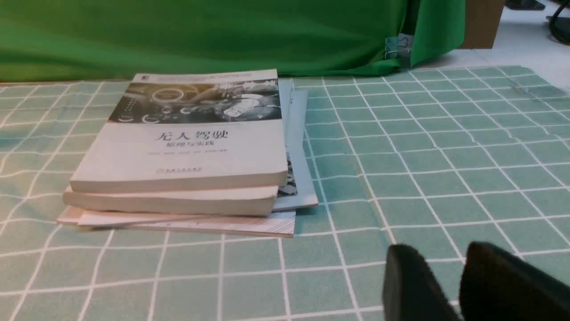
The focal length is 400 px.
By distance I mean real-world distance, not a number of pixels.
**Next, the distance between the spot at (177, 27) and the spot at (215, 205). Tell me briefly.**
About 32.0 centimeters, straight-line.

**Looking at this photo, what's the depth of the spot at (243, 249)? Tell me briefly.**
29.0 centimeters, roughly.

**Compute the norm of the vector from the spot at (46, 189) to the spot at (243, 249). Tell me briefly.**
That's roughly 19.7 centimeters.

**Let me know the depth of the spot at (434, 205). Tell me briefly.**
The camera is 33.1 centimeters from the spot at (434, 205).

**Which one's nearer, the spot at (177, 27) or the spot at (323, 190)? Tell me briefly.**
That would be the spot at (323, 190).

